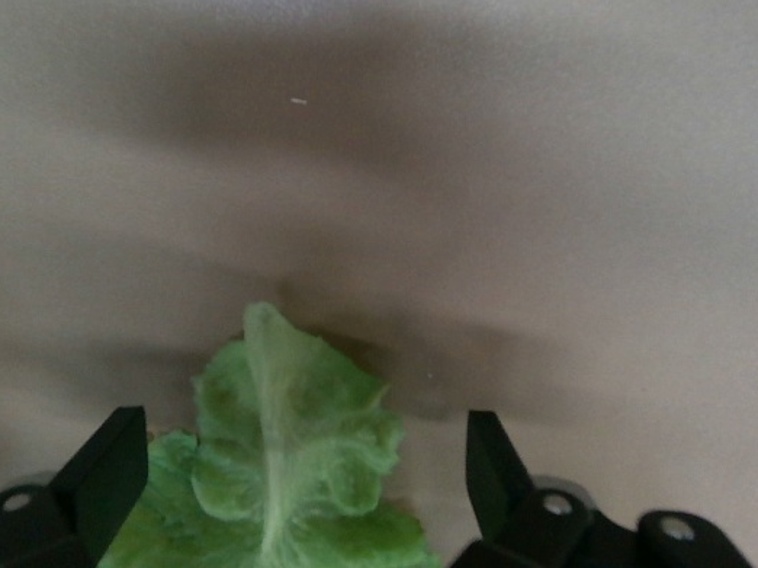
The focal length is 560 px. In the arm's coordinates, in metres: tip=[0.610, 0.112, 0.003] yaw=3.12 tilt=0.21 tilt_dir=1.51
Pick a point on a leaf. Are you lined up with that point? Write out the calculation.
Leaf: at (280, 453)
Where the gripper would land: (312, 426)
Error right in the image ~ -0.008 m
Error up in the image ~ -0.002 m
Image right, in the arm's axes = (cos(yaw), sin(yaw)) = (cos(3.12), sin(3.12)) = (-1.000, 0.022)
Image up, in the arm's axes = (-sin(yaw), cos(yaw)) = (-0.022, -1.000)
Move = error right * image right + error up * image up = -0.008 * (-1.000, 0.022) + (-0.002) * (-0.022, -1.000) = (0.008, 0.002) m
Target = tip + move = (0.610, 0.112) + (0.008, 0.002) = (0.618, 0.114) m
Length of the move = sqrt(0.008**2 + 0.002**2) = 0.008 m
Lined up (within 0.02 m)? 0.008 < 0.02, so yes
